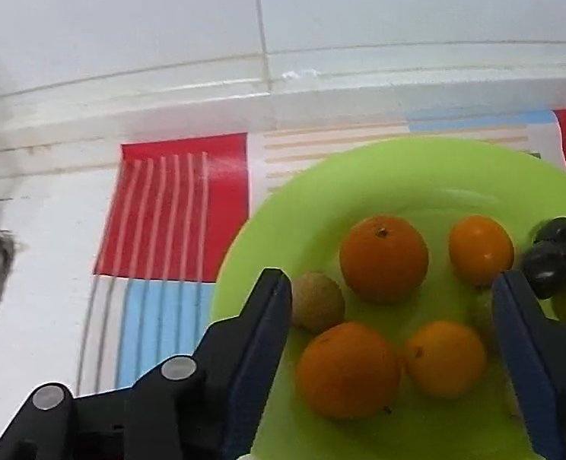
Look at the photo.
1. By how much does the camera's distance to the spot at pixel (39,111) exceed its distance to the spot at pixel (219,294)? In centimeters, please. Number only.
7.9
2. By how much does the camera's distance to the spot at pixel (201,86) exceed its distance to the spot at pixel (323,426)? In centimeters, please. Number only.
10.1
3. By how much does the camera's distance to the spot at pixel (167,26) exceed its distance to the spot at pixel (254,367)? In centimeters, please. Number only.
15.6
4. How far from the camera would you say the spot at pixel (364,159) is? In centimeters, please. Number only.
25.3
